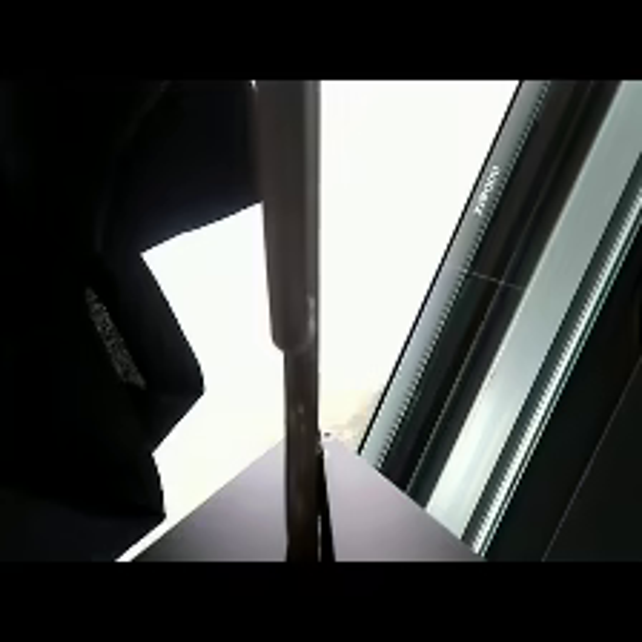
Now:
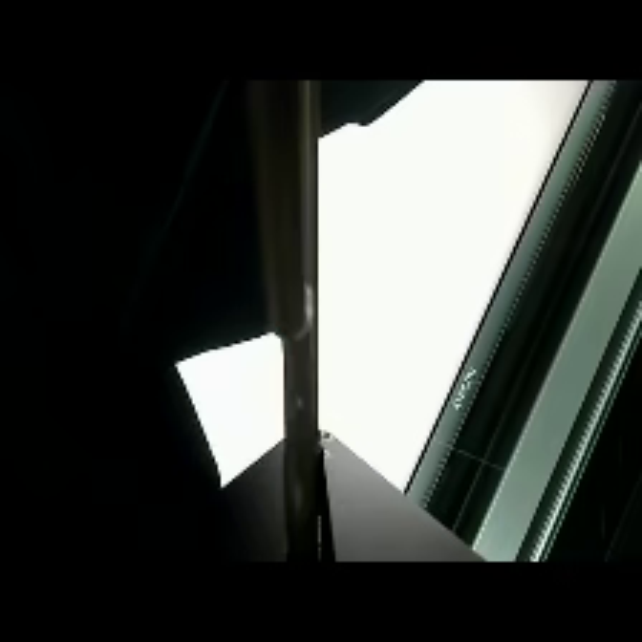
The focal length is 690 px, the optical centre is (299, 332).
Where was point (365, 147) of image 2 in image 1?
out of view
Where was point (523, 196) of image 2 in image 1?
out of view
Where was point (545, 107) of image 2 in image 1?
out of view
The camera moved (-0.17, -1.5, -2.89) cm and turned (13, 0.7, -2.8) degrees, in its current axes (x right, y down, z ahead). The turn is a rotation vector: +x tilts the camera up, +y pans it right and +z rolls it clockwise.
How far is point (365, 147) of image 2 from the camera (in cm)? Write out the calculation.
Same point in image 1: out of view, so can't triangulate
Depth by eye ≈ 31.9 cm
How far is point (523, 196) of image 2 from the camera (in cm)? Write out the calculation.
Same point in image 1: out of view, so can't triangulate
Depth by eye ≈ 33.8 cm
